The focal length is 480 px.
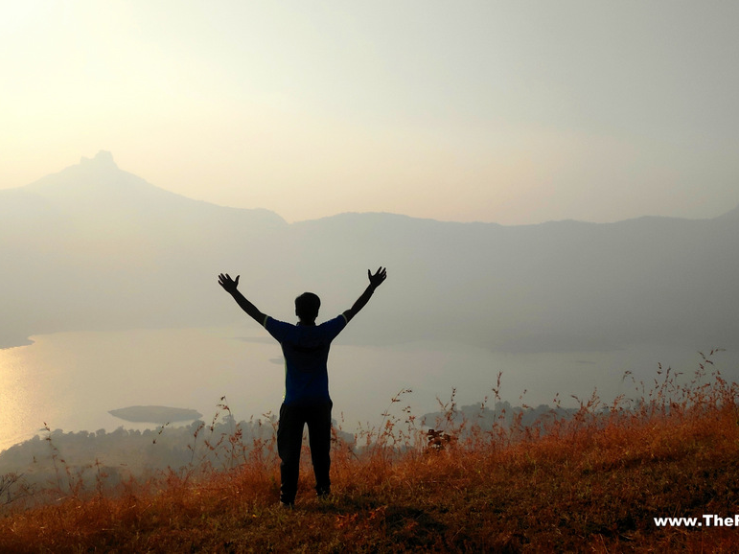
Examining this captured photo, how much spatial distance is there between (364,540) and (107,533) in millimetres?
2626

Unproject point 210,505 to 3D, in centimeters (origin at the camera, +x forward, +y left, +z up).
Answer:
(536, 178, -258)

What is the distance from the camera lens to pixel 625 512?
4330mm

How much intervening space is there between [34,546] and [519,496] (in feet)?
15.3

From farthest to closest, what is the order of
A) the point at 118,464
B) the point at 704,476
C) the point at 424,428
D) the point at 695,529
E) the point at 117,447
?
the point at 117,447 > the point at 424,428 > the point at 118,464 > the point at 704,476 > the point at 695,529

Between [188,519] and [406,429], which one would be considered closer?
[188,519]

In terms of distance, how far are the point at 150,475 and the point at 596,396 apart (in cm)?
682

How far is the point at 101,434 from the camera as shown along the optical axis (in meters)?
61.5

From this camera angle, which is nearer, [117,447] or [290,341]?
[290,341]

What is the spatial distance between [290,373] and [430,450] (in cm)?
311

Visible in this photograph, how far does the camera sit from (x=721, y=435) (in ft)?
19.5

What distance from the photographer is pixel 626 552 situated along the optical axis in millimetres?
3779

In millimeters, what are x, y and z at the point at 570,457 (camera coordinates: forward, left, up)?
(6284, -2665, -2402)

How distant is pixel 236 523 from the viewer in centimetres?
477

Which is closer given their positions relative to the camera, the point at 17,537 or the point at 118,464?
the point at 17,537

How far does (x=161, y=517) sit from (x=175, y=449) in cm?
4209

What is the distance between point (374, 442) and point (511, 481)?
86.7 inches

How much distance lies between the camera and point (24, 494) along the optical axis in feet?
19.9

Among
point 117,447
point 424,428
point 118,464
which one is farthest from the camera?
point 117,447

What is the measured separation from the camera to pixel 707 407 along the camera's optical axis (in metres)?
7.16

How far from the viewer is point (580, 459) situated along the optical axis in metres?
6.11

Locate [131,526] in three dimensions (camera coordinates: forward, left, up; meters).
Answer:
(4.86, 2.42, -2.55)

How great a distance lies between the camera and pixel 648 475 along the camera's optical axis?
5056 millimetres
